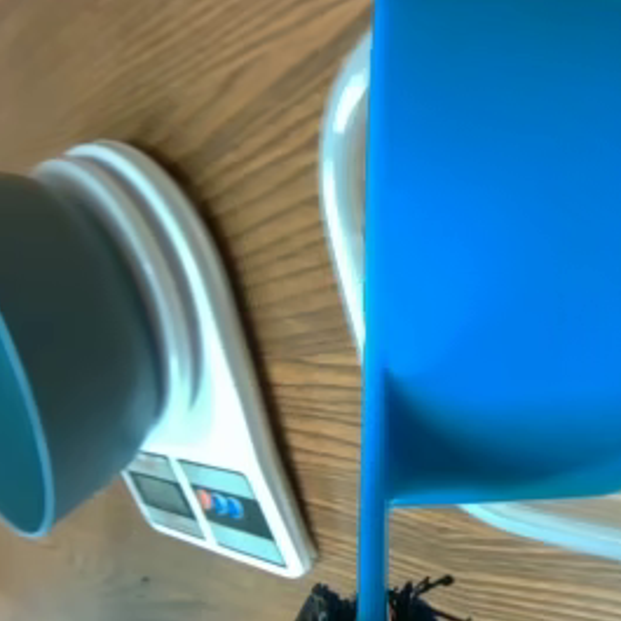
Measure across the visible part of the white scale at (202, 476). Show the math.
Physical span ~ 21.9 cm
Opposite edges: (100, 141), (233, 559)
Span in the image = sqrt((233 - 100)**2 + (559 - 141)**2) = 439 px
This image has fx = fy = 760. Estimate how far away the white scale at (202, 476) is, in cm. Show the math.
Distance from the camera = focal length * physical span / span in the image = 760 * 21.9 / 439 = 37.9 cm
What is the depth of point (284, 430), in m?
0.36
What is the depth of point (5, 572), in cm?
85.0
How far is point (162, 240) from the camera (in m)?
0.32
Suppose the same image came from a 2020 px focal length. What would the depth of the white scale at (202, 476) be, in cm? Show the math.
Distance from the camera = focal length * physical span / span in the image = 2020 * 21.9 / 439 = 100.8 cm
